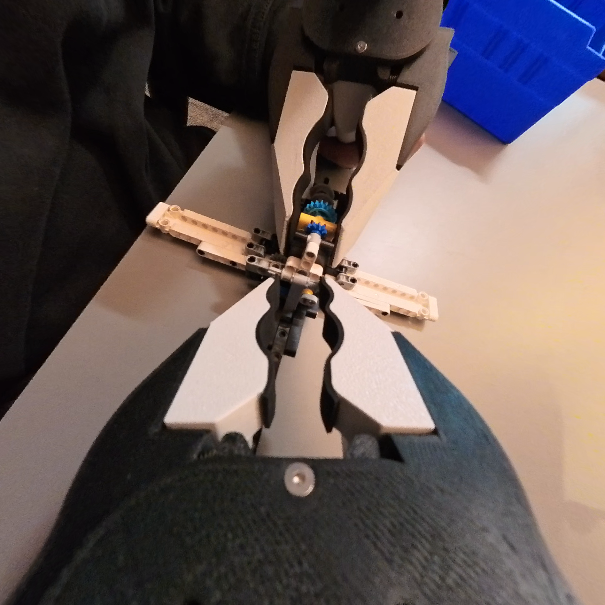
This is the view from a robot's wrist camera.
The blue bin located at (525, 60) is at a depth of 10 inches.
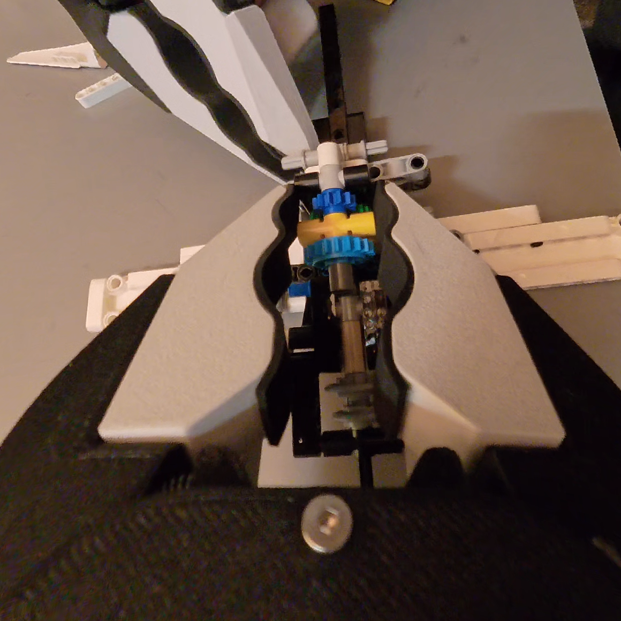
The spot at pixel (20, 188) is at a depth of 10 inches.
